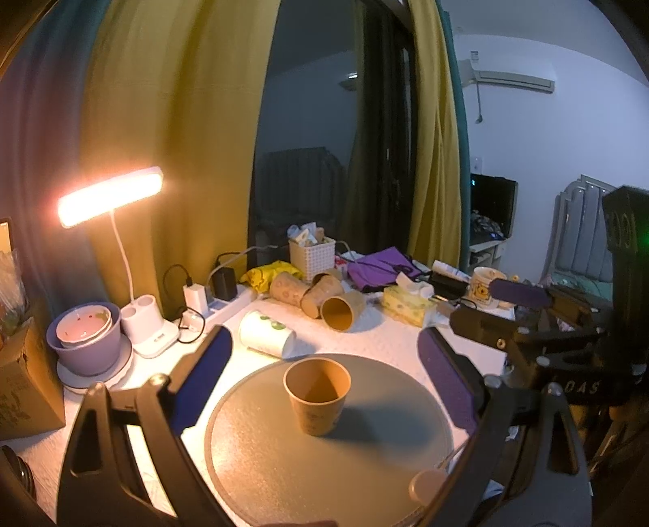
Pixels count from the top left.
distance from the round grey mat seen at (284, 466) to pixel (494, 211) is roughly one hundred eighty-nine centimetres
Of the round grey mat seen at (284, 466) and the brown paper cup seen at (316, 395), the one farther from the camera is the brown paper cup.
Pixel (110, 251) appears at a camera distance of thirty-one centimetres.
